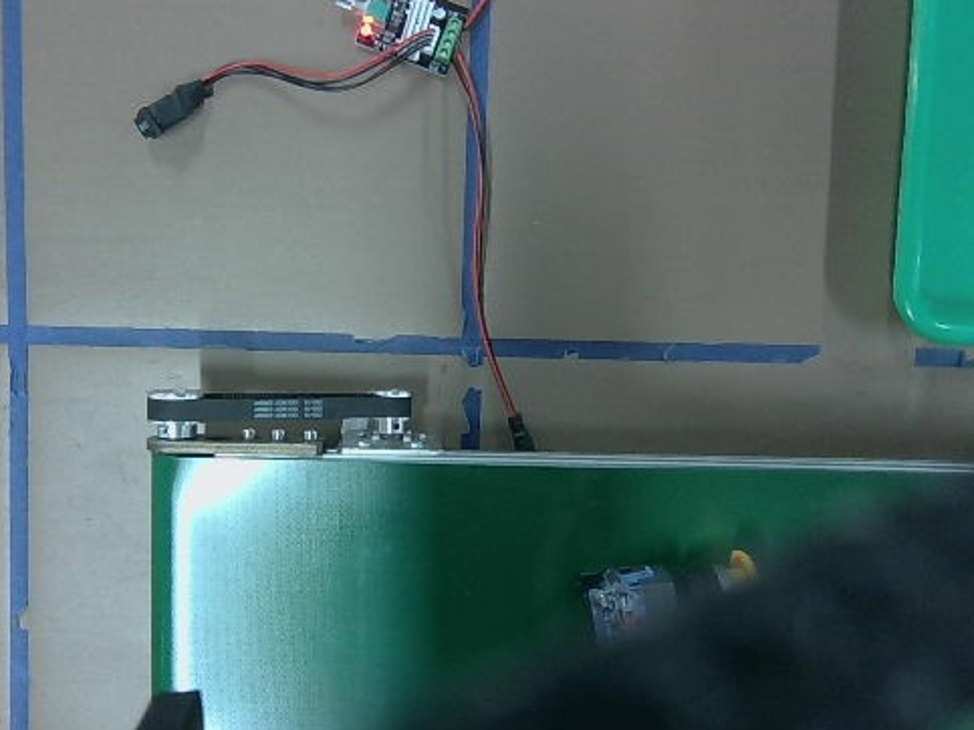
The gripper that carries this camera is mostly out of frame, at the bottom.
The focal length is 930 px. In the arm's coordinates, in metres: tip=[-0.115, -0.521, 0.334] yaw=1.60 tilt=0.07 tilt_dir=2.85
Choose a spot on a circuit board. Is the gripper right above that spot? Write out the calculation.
Circuit board: at (400, 11)
Spot straight below the gripper: (481, 708)
Error right in the picture ≈ -0.008 m
Error up in the picture ≈ 0.226 m
Picture right, in the arm's axes = (cos(yaw), sin(yaw)) = (cos(1.60), sin(1.60)) = (-0.029, 1.000)
Picture up, in the arm's axes = (-sin(yaw), cos(yaw)) = (-1.000, -0.029)
Move = error right × picture right + error up × picture up = -0.008 × (-0.029, 1.000) + 0.226 × (-1.000, -0.029) = (-0.226, -0.015) m
New position = tip + move = (-0.115, -0.521) + (-0.226, -0.015) = (-0.341, -0.536) m
Distance to move = √((-0.226)² + (-0.015)²) = 0.226 m
Lined up (within 0.02 m)? 0.226 ≥ 0.02, so no
